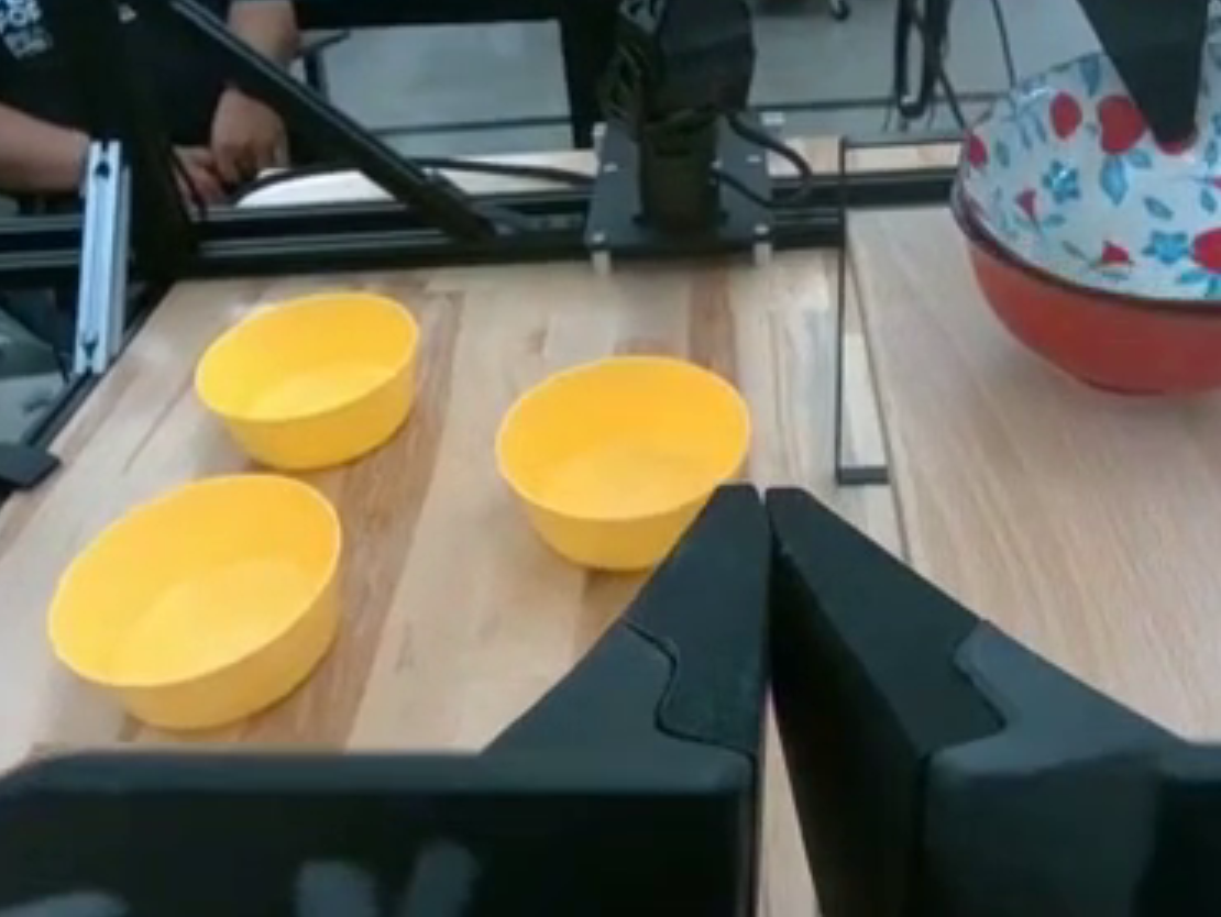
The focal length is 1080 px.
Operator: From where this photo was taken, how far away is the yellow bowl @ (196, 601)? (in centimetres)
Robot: 48.5 cm
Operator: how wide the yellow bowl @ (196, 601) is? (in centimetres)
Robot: 11.8 cm
